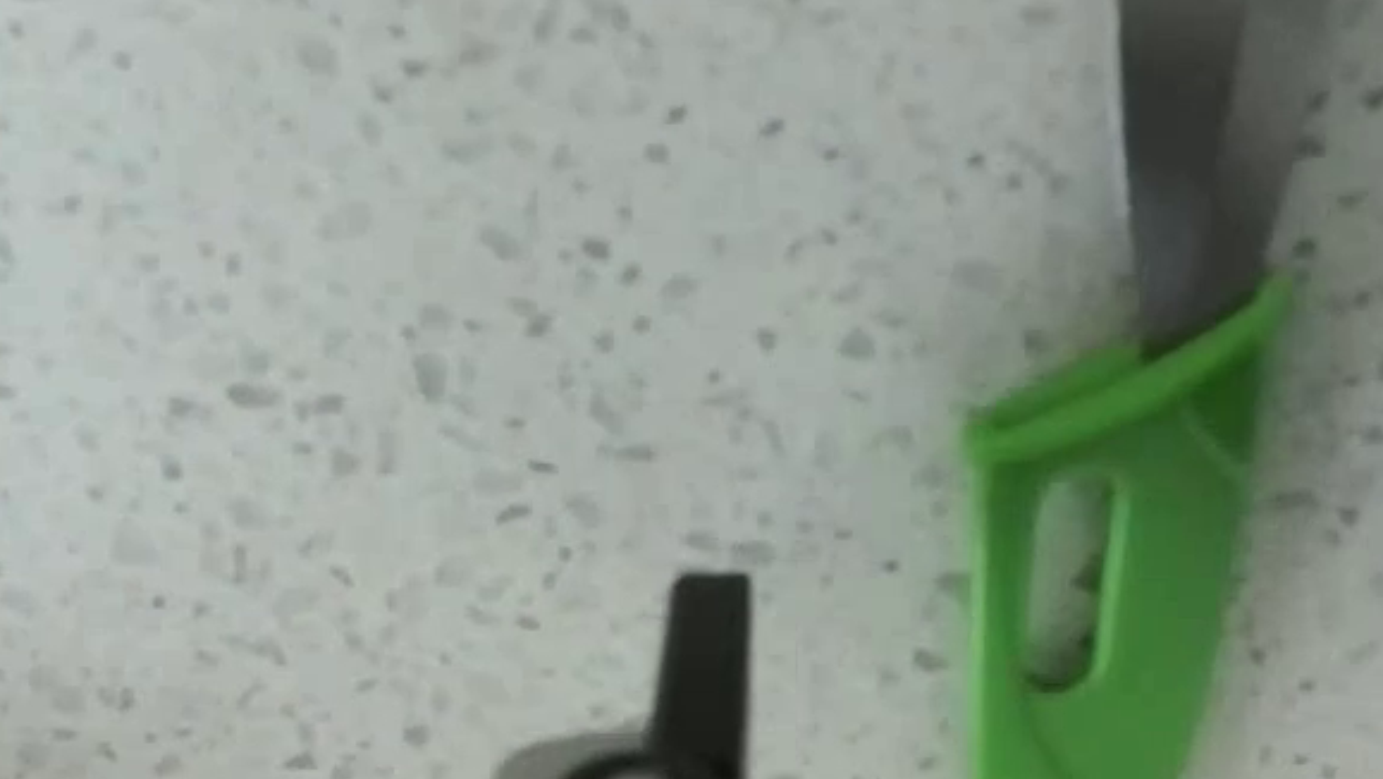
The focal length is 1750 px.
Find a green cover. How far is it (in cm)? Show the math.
Position in the image: (1140, 581)
Edge pixels: (974, 633), (1212, 671)
Apparent span = √((1212 − 974)² + (671 − 633)²) = 241 px
Physical span ≈ 2.6 cm
Depth = focal length × physical span / apparent span = 1750 × 2.6 / 241 = 18.9 cm
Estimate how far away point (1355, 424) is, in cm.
17.1
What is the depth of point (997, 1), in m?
0.148
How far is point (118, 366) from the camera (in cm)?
16.1
